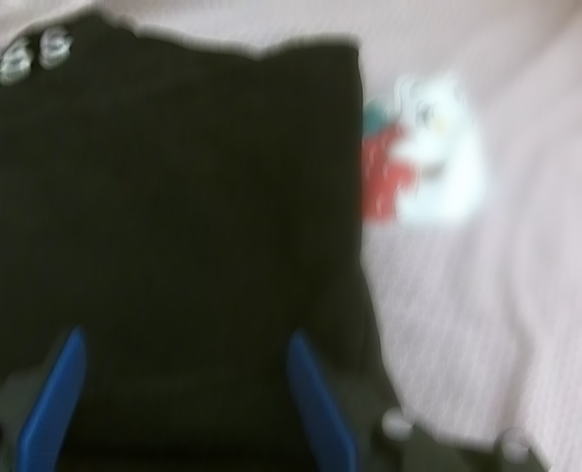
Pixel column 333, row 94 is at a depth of 0.168 metres.
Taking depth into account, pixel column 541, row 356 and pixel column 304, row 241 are 0.102 metres apart.
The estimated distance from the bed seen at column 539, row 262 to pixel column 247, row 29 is 0.183 metres.
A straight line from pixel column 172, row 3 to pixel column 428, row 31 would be 0.152 metres long.
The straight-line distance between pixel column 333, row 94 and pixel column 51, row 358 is 0.140 metres.
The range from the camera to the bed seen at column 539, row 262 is 0.160 metres.
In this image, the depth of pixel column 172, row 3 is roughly 0.216 metres.
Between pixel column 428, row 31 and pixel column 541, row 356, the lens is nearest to pixel column 541, row 356.
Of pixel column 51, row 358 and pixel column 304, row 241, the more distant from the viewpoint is pixel column 304, row 241.
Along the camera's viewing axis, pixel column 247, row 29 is 0.212 metres out.
